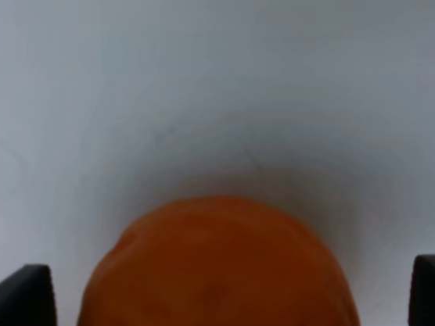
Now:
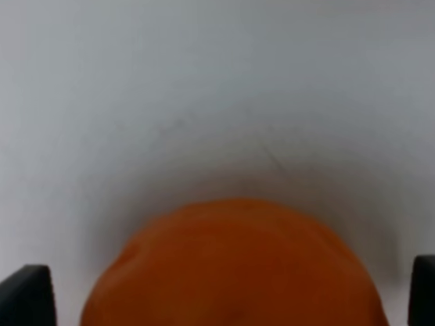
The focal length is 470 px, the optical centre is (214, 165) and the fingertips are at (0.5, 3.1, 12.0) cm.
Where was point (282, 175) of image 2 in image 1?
[261, 175]
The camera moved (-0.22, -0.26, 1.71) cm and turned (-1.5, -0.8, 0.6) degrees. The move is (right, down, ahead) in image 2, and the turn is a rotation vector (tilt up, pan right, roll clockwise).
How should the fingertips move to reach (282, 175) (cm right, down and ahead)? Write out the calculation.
Same point in image 1: (261, 175)
Lens distortion: small
With the camera's turn undone = (261, 175) rotated by (1.5, 0.8, -0.6) degrees = (268, 162)
Parallax in x = 268 - 282 = -14 px
Pixels from centre = 268 - 214 = 54 px
Depth = (focal length × move right - pixels from centre × move ahead) / parallax = (470 × (-0.22) - 54 × 1.71) / (-14) = (-103.4 - 92.34) / (-14) = -195.74 / (-14) = 14.0 cm
Right of the camera = (x - centre x) × depth / focal length = (282 - 214) × 14.0 / 470 = 2.0 cm
Down from the camera = (y - centre y) × depth / focal length = (175 - 165) × 14.0 / 470 = 0.3 cm
Offset = (right, down, depth) - fingertips = (2.0, 0.3, 14.0) - (0.5, 3.1, 12.0) = (1.5, -2.8, 2.0) cm
Between the fingers? no
